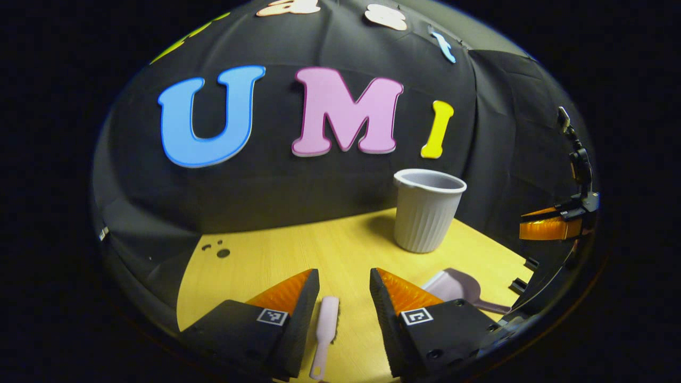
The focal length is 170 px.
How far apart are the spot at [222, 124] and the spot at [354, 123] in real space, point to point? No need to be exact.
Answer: 14 inches
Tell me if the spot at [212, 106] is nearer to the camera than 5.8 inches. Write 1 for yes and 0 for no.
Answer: 0
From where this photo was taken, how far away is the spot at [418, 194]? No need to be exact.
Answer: 16 inches
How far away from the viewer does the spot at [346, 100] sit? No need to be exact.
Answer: 16 inches
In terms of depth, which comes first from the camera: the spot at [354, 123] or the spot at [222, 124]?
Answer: the spot at [222, 124]
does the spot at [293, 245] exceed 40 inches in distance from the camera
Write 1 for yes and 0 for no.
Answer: 0
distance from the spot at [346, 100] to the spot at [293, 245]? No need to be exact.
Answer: 20 inches
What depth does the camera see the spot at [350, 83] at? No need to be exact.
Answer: 15 inches
